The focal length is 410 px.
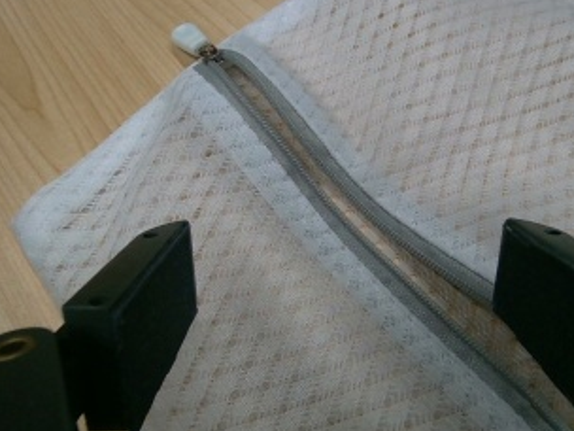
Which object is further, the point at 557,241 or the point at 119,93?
the point at 119,93

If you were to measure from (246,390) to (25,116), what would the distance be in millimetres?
122

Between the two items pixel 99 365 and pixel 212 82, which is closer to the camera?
pixel 99 365

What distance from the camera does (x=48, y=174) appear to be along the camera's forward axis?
0.139 meters

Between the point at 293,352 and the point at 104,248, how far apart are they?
6.4 centimetres

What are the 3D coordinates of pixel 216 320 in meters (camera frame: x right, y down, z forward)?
(-0.019, 0.029, 0.115)

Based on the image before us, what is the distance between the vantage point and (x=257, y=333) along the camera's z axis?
0.113m

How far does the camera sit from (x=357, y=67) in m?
0.144

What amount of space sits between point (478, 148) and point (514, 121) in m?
0.016

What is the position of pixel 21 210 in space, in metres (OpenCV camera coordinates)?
(-0.083, -0.001, 0.133)

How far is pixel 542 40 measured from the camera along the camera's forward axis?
0.459 ft

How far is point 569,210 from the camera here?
11.9 cm

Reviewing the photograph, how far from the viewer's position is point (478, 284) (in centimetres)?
11.1

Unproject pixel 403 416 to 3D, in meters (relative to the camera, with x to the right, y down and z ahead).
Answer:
(0.029, 0.051, 0.102)

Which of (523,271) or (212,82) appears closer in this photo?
(523,271)

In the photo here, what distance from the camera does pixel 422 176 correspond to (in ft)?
0.418

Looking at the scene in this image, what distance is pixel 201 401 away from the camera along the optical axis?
10.7 cm

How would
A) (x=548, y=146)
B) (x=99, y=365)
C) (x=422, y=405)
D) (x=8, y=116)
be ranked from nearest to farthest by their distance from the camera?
(x=99, y=365)
(x=422, y=405)
(x=548, y=146)
(x=8, y=116)

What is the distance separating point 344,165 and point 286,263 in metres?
0.037

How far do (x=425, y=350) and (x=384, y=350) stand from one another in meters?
0.011

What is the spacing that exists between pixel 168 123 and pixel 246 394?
3.46 inches

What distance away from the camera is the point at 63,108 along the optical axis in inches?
5.86

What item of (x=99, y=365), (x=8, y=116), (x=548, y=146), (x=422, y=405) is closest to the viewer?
(x=99, y=365)
